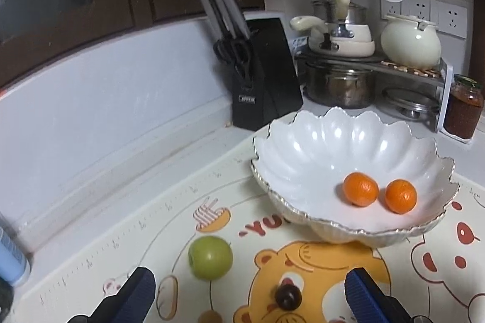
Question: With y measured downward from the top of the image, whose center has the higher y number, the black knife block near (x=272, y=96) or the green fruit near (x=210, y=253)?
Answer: the green fruit

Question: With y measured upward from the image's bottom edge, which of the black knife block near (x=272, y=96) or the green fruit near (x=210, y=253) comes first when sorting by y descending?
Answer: the black knife block

